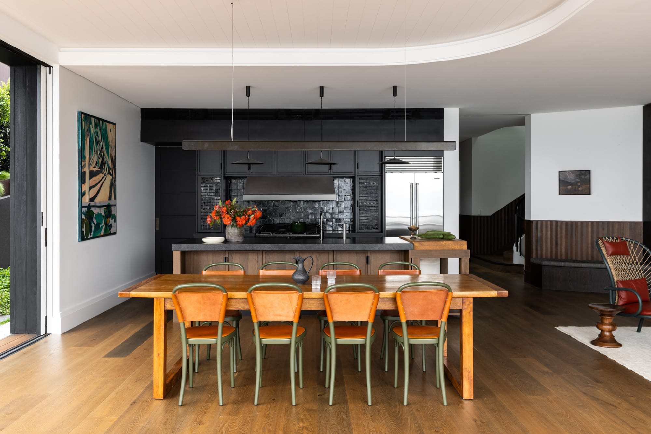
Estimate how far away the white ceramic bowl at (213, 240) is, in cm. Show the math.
Edges: (201, 239), (225, 239)
Real size ≈ 28.0 cm
Size in pixels = 225 - 201 = 24 px
Focal length ≈ 440 px
Depth = focal length * real size / size in pixels = 440 * 28.0 / 24 = 513.3 cm
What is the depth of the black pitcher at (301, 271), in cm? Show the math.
Edges: (298, 256), (298, 284)
Real size ≈ 22.3 cm
Size in pixels = 284 - 256 = 28 px
Depth = focal length * real size / size in pixels = 440 * 22.3 / 28 = 350.4 cm
